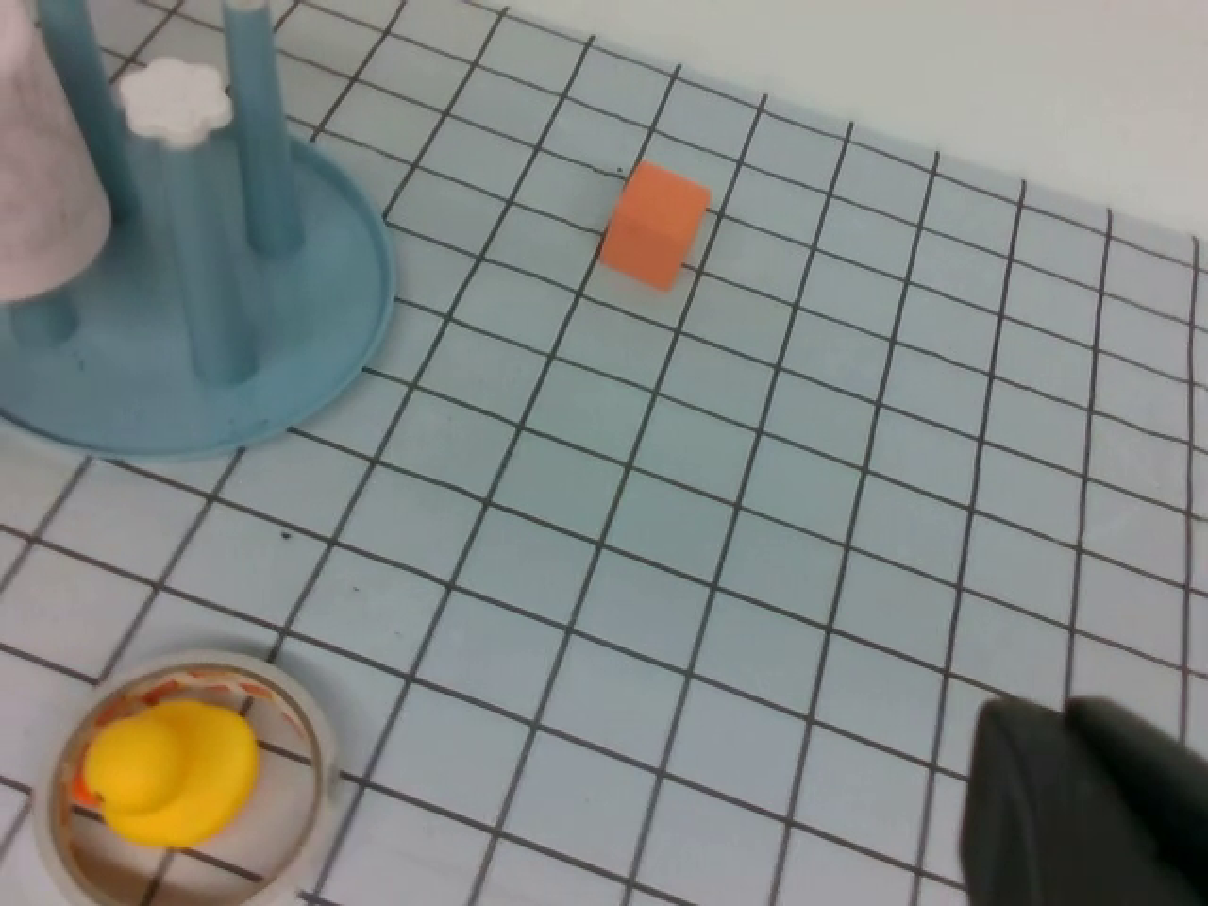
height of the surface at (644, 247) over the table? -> around 2.0 centimeters
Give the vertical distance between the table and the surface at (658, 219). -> around 3.4 centimeters
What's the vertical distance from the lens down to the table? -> around 39.4 centimeters
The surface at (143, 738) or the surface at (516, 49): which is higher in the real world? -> the surface at (143, 738)
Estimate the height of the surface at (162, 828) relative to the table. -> around 2.0 centimeters
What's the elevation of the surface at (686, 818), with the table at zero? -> around 0.0 centimeters
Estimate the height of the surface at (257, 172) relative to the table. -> around 4.8 centimeters
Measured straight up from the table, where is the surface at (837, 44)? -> around 3.9 centimeters
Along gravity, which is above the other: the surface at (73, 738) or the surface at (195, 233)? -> the surface at (195, 233)
